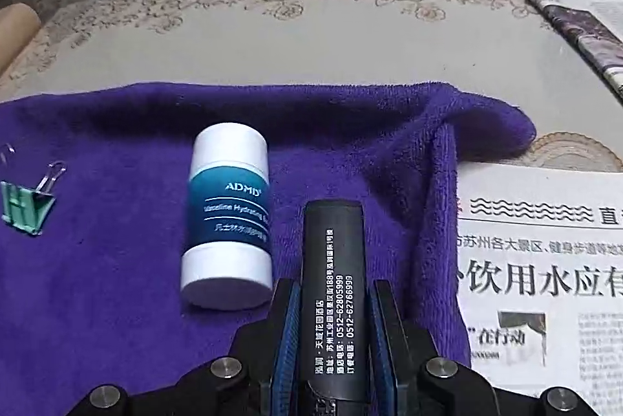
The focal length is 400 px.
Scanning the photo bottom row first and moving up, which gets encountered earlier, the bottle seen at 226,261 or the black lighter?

The black lighter.

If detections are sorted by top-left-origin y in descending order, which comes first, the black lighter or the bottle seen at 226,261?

The black lighter.

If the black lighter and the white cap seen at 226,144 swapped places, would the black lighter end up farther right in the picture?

No.

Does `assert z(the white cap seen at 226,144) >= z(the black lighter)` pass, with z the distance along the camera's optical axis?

Yes.

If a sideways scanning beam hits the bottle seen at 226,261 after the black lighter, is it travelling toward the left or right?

Left.

